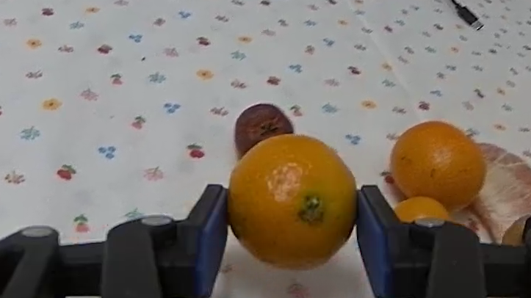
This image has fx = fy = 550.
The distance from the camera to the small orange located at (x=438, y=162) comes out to twenty-two centimetres.
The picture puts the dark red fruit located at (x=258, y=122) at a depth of twenty-two centimetres.
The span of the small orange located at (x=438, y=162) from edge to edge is four centimetres.
